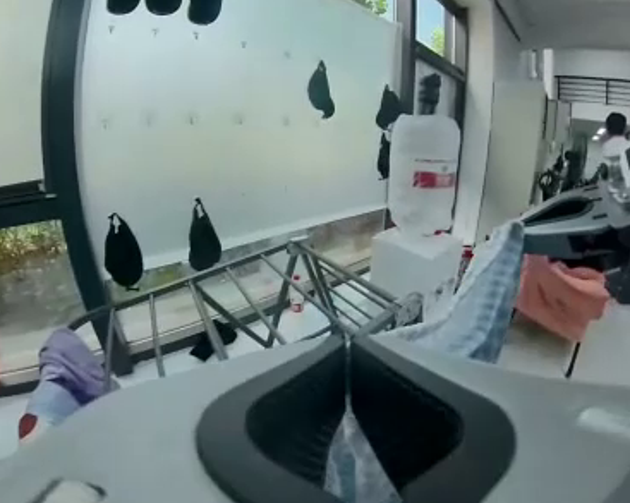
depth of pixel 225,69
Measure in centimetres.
roughly 84.0 centimetres
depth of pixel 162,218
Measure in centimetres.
roughly 92.0 centimetres
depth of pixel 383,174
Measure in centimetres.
roughly 157.5 centimetres
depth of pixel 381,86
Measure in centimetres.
roughly 133.3 centimetres
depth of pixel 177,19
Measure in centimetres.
roughly 66.0 centimetres
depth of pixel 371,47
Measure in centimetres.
roughly 118.2 centimetres
